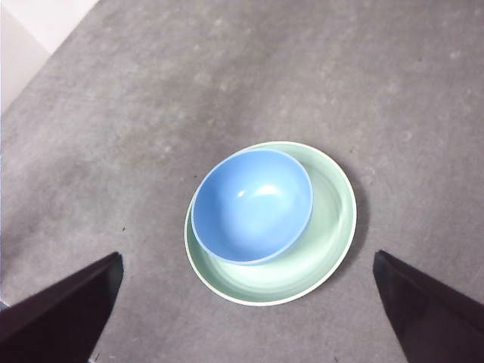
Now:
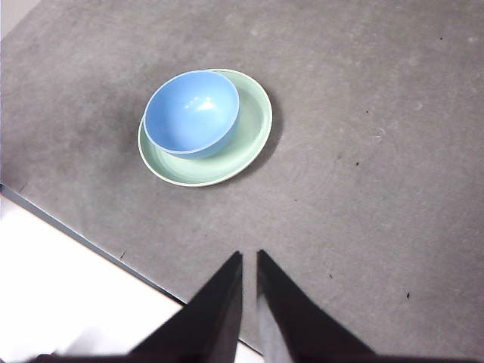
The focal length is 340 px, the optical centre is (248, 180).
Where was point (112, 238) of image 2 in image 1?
hidden
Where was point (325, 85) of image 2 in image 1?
[302, 129]
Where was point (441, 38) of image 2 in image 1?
[420, 60]
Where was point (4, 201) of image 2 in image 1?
out of view
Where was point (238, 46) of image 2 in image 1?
[208, 103]
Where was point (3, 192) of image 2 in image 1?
out of view
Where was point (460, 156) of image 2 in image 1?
[468, 187]
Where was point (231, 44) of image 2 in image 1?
[201, 103]
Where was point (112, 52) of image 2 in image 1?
[86, 130]
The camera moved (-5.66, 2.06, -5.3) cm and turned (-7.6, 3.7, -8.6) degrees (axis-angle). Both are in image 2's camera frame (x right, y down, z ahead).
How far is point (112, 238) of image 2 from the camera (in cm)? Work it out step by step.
Same point in image 1: hidden, so can't triangulate
Depth by eye ≈ 46.7 cm
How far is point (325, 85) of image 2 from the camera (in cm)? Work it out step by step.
Same point in image 1: (302, 129)
Lens distortion: small
Corrected for the turn = (302, 129) rotated by (7.6, -3.7, 8.6) degrees = (291, 90)
Disparity in x = 291 - 325 = -34 px
Pixels from centre = 291 - 248 = 43 px
Depth = (focal length · move right - pixels from centre · move ahead) / disparity = (340 · (-5.66) - 43 · (-5.3)) / (-34) = (-1924.4 - (-227.9)) / (-34) = -1696.5 / (-34) = 49.9 cm
